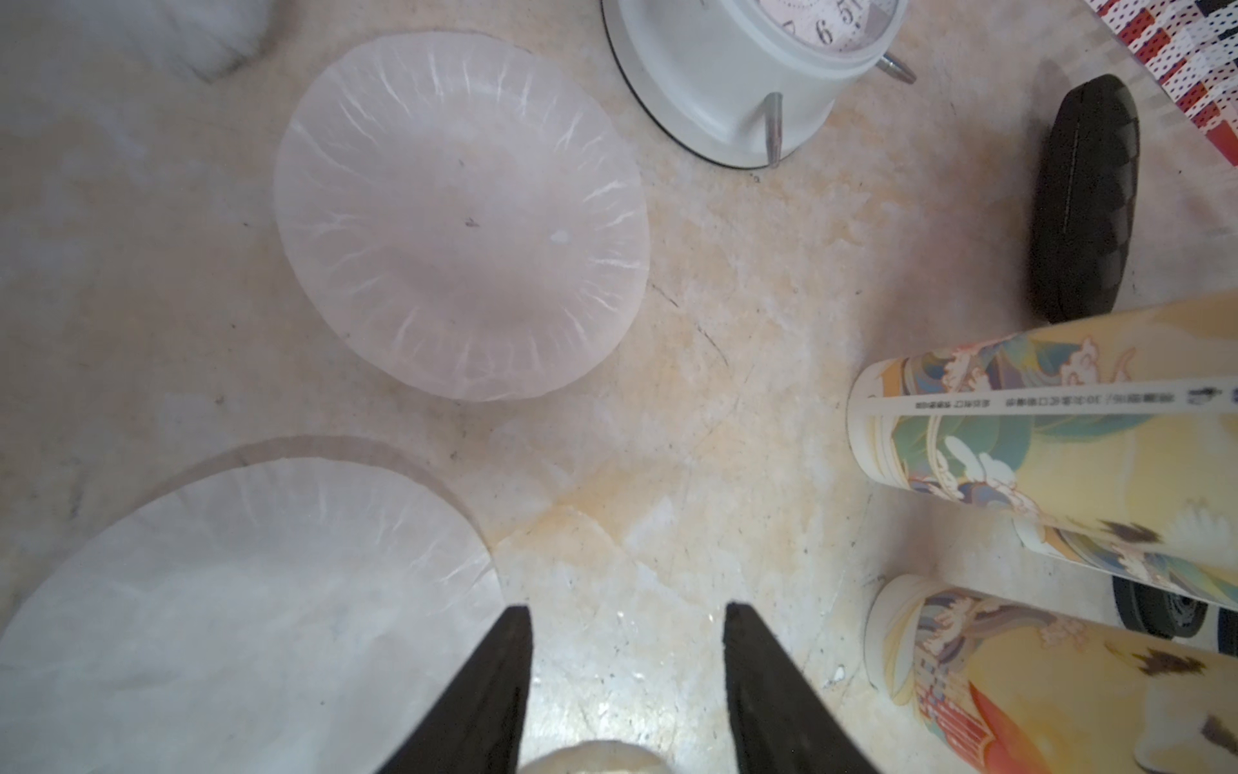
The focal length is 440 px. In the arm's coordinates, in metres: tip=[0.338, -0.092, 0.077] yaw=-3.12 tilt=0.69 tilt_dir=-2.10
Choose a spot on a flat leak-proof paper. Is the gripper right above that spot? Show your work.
Flat leak-proof paper: pixel (463, 215)
Going straight down, the gripper lands at: (552, 550)
Error right in the image ~ -0.034 m
Error up in the image ~ 0.110 m
Image right, in the arm's axes = (cos(yaw), sin(yaw)) = (cos(-3.12), sin(-3.12)) = (-1.000, -0.022)
Image up, in the arm's axes = (-sin(yaw), cos(yaw)) = (0.022, -1.000)
Move = error right * image right + error up * image up = -0.034 * (-1.000, -0.022) + 0.110 * (0.022, -1.000) = (0.036, -0.109) m
Target = tip + move = (0.338, -0.092) + (0.036, -0.109) = (0.374, -0.201) m
Length of the move = sqrt(0.036**2 + (-0.109)**2) = 0.115 m
Lined up (within 0.02 m)? 0.115 >= 0.02, so no
